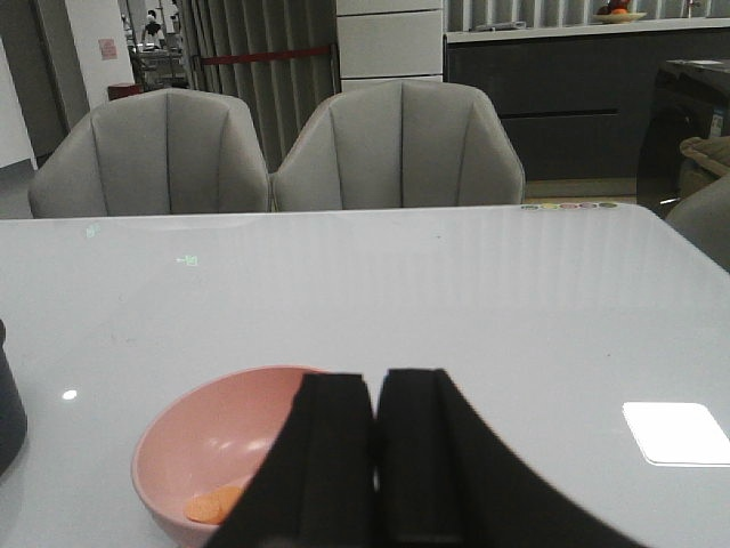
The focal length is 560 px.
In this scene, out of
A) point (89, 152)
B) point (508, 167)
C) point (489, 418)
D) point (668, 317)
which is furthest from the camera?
point (89, 152)

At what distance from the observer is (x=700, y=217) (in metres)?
0.731

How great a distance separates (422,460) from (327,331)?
46.4 cm

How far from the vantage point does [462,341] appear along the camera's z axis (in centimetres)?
51.6

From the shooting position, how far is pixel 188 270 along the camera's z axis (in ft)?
2.342

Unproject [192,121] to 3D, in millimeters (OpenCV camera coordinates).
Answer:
(-358, -294, 1194)

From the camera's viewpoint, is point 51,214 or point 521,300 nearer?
point 521,300

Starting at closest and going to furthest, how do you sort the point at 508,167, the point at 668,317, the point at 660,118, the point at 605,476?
the point at 605,476 → the point at 668,317 → the point at 508,167 → the point at 660,118

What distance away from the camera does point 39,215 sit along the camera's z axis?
3.677 ft

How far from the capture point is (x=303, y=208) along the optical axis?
1117mm

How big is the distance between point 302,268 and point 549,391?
1.133 feet

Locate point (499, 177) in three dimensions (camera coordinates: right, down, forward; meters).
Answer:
(0.254, -0.154, 1.041)

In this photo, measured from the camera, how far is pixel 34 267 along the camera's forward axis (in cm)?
74.9

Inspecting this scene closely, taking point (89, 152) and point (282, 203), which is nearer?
point (282, 203)

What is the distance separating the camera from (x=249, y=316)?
0.587 meters

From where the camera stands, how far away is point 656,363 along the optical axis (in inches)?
18.51

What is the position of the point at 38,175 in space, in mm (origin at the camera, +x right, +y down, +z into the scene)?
(-642, -170, 1125)

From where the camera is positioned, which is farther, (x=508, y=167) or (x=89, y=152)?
(x=89, y=152)

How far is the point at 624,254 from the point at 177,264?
21.99 inches

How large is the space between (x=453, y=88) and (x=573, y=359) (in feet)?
2.615

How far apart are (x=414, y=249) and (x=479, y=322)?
0.202 metres

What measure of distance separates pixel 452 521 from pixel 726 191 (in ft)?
2.642

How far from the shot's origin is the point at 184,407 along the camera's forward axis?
0.361 m
